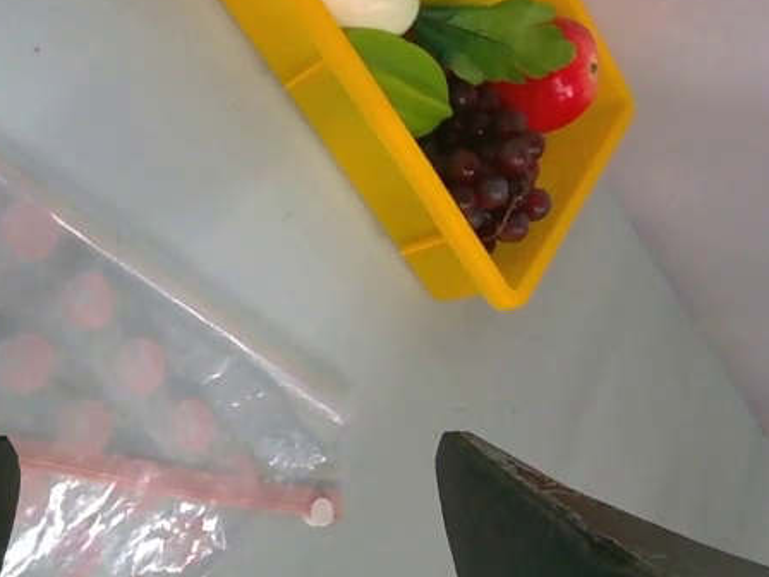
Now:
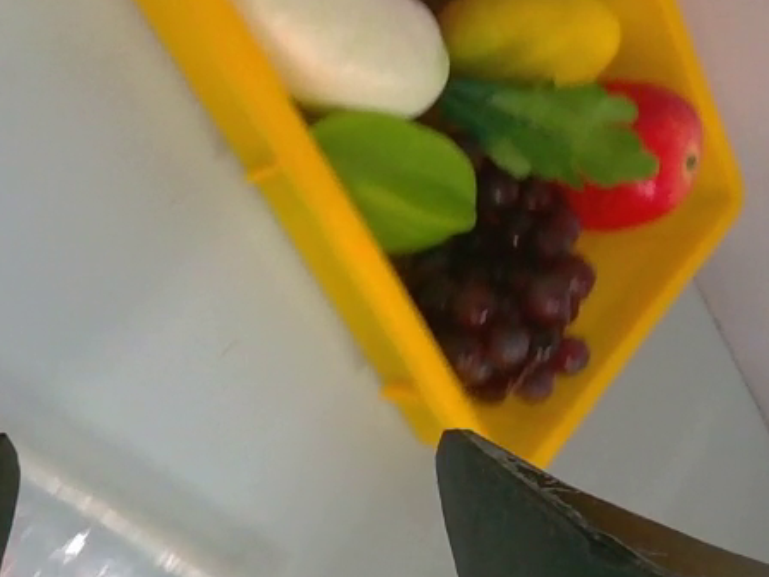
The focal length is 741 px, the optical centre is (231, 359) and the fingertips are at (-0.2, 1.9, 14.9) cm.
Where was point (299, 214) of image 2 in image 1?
[335, 103]
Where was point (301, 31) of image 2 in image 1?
out of view
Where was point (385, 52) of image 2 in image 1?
out of view
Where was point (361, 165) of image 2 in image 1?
[374, 64]
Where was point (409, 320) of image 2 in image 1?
[428, 174]
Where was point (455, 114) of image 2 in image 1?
[426, 36]
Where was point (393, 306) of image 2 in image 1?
[417, 165]
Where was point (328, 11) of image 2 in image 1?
out of view
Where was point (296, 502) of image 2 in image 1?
[352, 340]
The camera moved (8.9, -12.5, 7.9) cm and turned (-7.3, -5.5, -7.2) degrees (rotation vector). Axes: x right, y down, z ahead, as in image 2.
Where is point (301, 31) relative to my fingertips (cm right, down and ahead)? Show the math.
In image 1: out of view, so can't triangulate
Depth ~ 28.3 cm
Right of the camera = (x - centre x) * depth / focal length = (301 - 231) * 28.3 / 741 = 2.7 cm
Down from the camera = (y - centre y) * depth / focal length = (31 - 359) * 28.3 / 741 = -12.5 cm
From the fingertips = (right, down, depth) - fingertips = (2.7, -12.5, 28.3) - (-0.2, 1.9, 14.9) = (2.9, -14.4, 13.4) cm
Between the fingers? no
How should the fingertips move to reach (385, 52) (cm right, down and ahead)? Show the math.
In image 1: out of view, so can't triangulate
Depth ~ 29.8 cm
Right of the camera = (x - centre x) * depth / focal length = (385 - 231) * 29.8 / 741 = 6.2 cm
Down from the camera = (y - centre y) * depth / focal length = (52 - 359) * 29.8 / 741 = -12.3 cm
From the fingertips = (right, down, depth) - fingertips = (6.2, -12.3, 29.8) - (-0.2, 1.9, 14.9) = (6.4, -14.2, 14.9) cm
Between the fingers? no
